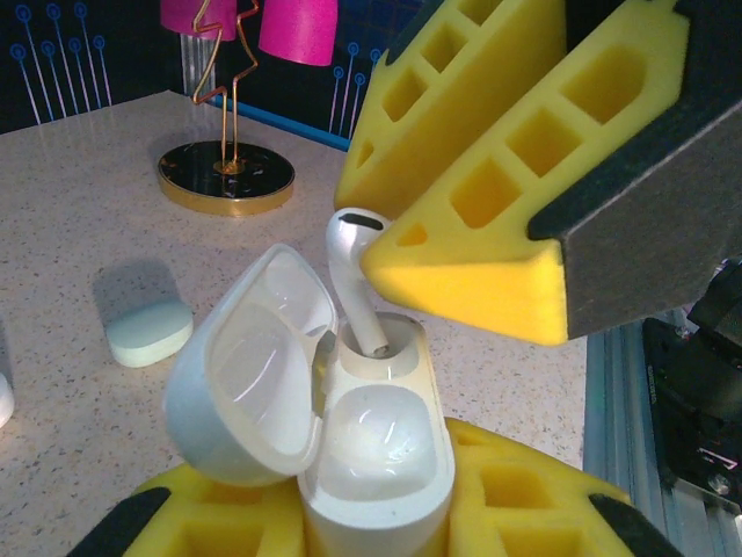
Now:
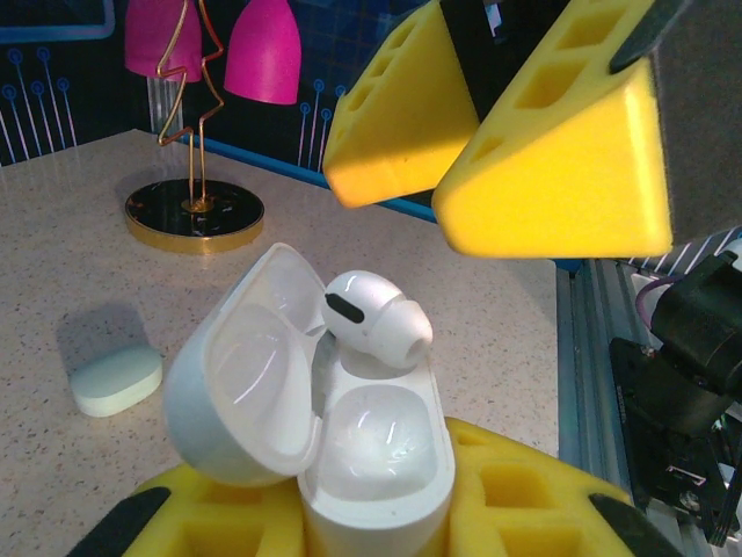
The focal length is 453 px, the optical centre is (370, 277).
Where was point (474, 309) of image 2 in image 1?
hidden
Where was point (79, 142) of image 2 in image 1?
[114, 101]
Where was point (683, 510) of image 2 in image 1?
[711, 492]
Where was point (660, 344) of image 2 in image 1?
[696, 327]
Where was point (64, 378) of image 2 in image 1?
[100, 329]
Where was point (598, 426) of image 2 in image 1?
[626, 405]
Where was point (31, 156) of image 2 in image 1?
[68, 114]
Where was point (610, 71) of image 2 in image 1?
moved
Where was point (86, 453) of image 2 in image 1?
[120, 400]
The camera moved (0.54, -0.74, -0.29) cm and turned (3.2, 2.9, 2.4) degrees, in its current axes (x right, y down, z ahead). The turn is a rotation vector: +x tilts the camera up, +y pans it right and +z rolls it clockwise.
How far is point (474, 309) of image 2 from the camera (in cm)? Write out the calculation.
Same point in image 1: hidden, so can't triangulate
Depth ≈ 49.3 cm
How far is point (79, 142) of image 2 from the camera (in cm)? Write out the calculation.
Same point in image 1: (114, 101)
Lens distortion: small
Corrected for the turn = (114, 101) rotated by (-3.2, -2.9, -2.4) degrees = (81, 136)
Disparity in y = 136 - 142 = -6 px, too small to triangulate
Depth ≈ 66.1 cm
